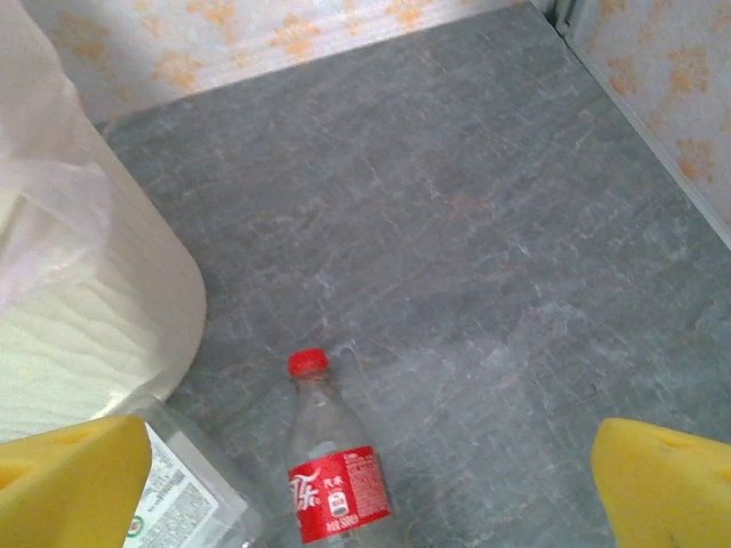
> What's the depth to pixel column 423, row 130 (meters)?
0.487 meters
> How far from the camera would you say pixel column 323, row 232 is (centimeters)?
44.0 centimeters
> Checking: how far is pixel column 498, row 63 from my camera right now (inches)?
20.6 inches
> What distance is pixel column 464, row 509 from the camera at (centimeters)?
32.3 centimeters
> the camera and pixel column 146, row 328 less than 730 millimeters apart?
yes
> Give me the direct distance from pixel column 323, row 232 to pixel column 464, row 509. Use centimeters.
26.8 centimeters
